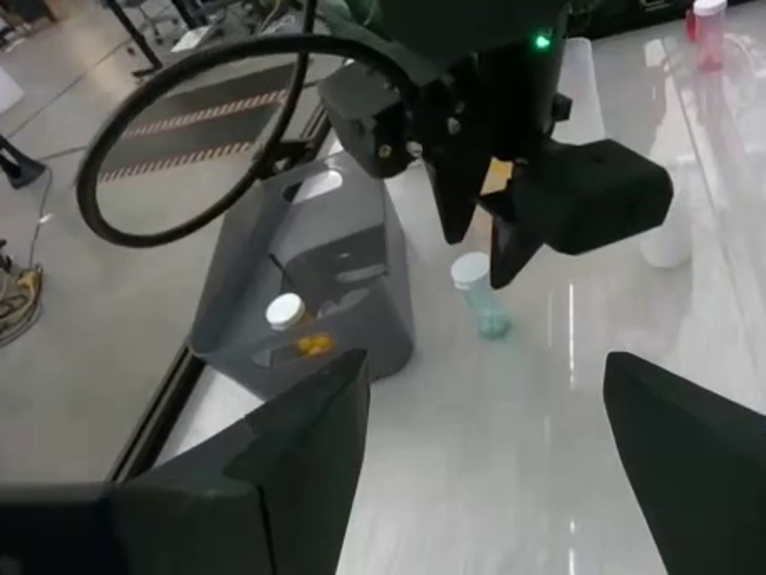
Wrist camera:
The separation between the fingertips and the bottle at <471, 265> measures two hundred forty millimetres.
